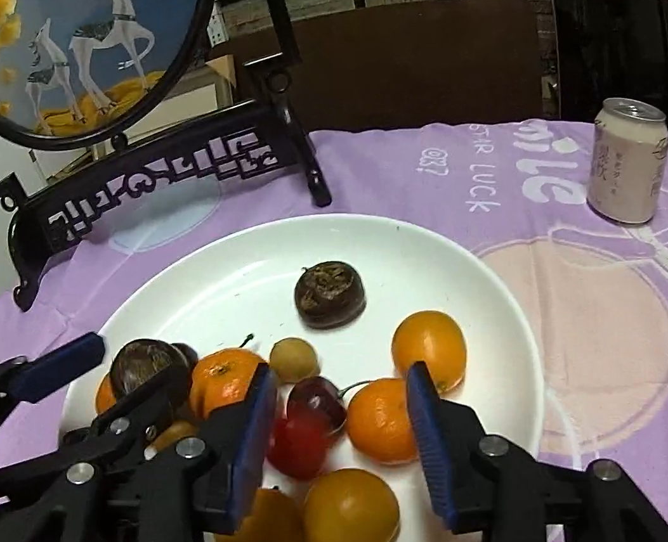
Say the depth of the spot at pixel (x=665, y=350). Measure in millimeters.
157 mm
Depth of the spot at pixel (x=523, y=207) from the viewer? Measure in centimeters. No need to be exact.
29 cm
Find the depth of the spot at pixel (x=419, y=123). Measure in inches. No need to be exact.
38 in
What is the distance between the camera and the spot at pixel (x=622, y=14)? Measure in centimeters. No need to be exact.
55 cm
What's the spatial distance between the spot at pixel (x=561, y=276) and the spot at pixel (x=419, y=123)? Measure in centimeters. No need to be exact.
84 cm
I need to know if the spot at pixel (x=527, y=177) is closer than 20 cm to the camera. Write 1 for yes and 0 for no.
0
